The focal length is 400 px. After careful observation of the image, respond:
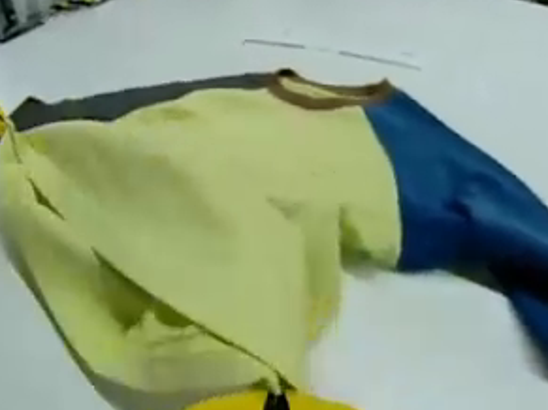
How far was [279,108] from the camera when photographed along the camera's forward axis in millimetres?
371

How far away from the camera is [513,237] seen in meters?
0.19

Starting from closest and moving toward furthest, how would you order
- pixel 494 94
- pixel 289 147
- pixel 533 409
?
1. pixel 533 409
2. pixel 289 147
3. pixel 494 94

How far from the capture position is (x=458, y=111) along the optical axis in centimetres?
33.8

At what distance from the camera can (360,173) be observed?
0.27m

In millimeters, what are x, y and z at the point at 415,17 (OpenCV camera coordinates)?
(234, -307, 577)

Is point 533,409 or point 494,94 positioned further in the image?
point 494,94

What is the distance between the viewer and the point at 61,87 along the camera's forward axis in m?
0.57

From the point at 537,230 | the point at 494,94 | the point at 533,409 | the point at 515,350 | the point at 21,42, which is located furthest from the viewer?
the point at 21,42

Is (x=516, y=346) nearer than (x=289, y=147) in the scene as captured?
Yes

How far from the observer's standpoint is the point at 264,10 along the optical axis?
28.15 inches

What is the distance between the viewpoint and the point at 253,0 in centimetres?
79.9

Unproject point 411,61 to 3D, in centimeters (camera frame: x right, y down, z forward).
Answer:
(16.6, -17.2, 43.8)

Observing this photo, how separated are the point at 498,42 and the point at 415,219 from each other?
42.1 centimetres

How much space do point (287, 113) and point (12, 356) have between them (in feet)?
0.97

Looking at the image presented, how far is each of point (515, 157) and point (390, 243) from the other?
0.503ft

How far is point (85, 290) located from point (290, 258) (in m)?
0.12

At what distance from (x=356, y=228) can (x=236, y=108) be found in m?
0.21

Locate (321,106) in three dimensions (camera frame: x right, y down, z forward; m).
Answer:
(0.044, -0.092, 0.364)

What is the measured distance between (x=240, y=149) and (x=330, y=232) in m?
0.12

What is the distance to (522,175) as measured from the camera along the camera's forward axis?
0.845 feet

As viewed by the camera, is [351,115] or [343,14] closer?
[351,115]

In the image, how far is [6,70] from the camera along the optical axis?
31.47 inches
